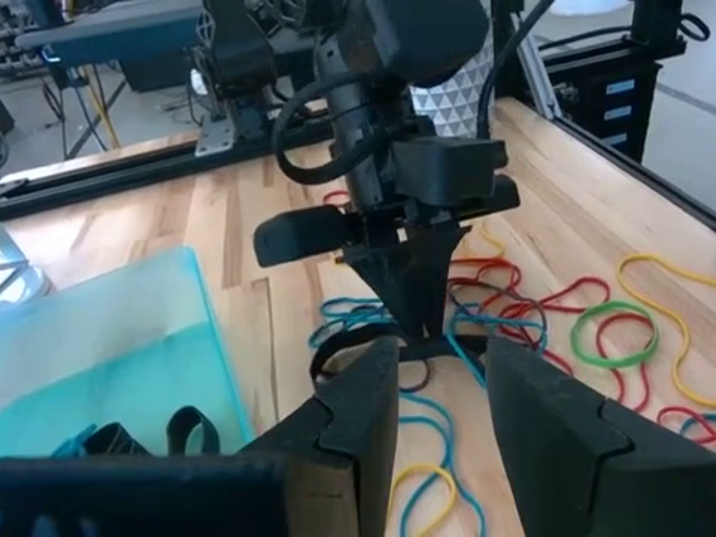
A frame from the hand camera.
farthest of the spot at (254, 491) and the spot at (228, 308) - the spot at (228, 308)
the spot at (437, 492) ↔ the spot at (130, 288) distance - 11 inches
the spot at (422, 437)–the spot at (664, 97) distance - 108 inches
additional distance the spot at (664, 97) beyond the spot at (130, 288) - 77 inches
sensor-to-spot at (525, 152) distance - 21 inches
the spot at (437, 492) z distance from camera - 10 inches
